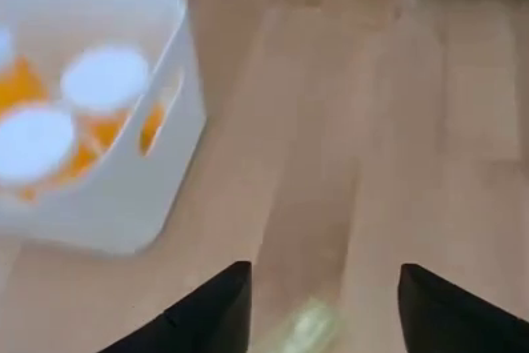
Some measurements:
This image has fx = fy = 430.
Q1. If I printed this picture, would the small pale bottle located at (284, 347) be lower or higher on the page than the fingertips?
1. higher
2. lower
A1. 2

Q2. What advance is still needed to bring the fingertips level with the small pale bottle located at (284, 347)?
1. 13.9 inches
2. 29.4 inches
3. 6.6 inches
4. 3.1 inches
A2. 4

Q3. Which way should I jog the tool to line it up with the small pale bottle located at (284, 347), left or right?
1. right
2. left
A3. 2

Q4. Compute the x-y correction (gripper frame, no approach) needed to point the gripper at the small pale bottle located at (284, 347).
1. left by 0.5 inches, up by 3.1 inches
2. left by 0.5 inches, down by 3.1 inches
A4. 2

